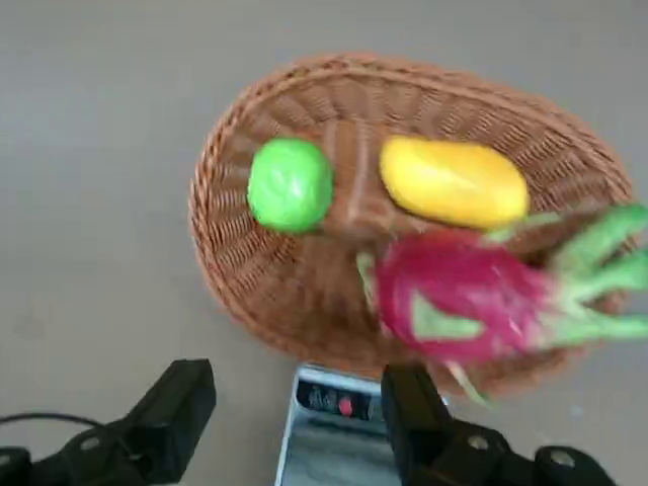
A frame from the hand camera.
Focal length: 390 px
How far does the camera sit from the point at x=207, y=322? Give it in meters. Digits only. 0.387
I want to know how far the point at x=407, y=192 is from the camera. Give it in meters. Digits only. 0.305
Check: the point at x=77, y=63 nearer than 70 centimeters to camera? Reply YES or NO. YES
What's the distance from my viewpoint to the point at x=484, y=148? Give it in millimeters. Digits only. 304
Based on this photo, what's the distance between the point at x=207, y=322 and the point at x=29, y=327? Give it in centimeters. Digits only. 18.7
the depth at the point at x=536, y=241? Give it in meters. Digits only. 0.324
